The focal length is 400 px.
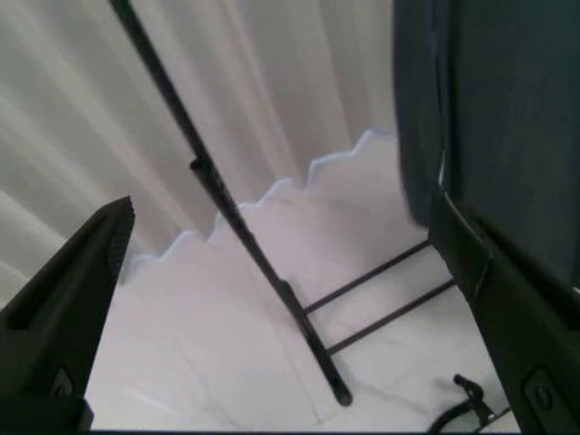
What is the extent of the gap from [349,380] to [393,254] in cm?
40.6

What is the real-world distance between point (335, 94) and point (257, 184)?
42.4cm

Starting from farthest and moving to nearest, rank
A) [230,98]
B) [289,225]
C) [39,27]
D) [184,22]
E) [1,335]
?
1. [289,225]
2. [230,98]
3. [184,22]
4. [39,27]
5. [1,335]

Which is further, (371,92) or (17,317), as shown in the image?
(371,92)

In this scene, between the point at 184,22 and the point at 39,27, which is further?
the point at 184,22

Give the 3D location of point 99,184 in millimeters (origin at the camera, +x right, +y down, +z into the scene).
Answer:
(-608, -106, 1201)

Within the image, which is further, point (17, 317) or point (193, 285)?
point (193, 285)

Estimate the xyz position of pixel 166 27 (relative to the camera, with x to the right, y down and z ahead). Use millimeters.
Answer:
(-322, -494, 991)

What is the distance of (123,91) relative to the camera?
105.5 centimetres

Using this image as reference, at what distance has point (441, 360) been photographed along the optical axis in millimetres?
1053

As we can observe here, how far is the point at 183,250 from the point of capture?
1483 mm

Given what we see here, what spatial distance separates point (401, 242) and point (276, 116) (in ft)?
1.882

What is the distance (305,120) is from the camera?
1407 mm

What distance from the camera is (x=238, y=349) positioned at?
119.7 cm

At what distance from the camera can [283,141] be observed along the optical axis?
1.390 m

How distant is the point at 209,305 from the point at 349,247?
50.7 cm

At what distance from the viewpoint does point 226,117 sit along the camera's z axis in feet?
4.139

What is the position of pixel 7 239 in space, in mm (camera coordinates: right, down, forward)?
(-878, 70, 1135)

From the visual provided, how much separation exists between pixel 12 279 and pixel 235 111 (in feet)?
3.079

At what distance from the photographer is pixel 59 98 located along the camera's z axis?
3.228 ft

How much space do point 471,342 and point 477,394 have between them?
0.130 meters

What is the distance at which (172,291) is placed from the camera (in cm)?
138.5

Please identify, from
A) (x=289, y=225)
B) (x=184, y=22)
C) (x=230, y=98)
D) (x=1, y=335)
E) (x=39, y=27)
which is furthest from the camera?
(x=289, y=225)
